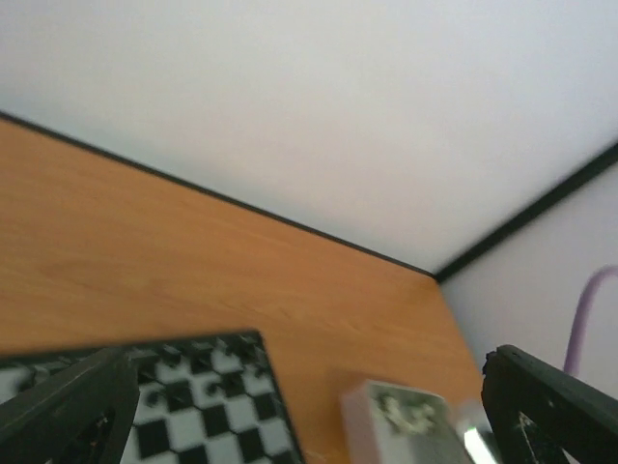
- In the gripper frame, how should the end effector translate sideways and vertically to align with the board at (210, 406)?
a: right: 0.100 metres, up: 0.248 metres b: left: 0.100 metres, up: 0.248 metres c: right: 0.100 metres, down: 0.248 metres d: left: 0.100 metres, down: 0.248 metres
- d
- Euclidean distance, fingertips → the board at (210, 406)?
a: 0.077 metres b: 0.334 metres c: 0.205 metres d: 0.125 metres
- b
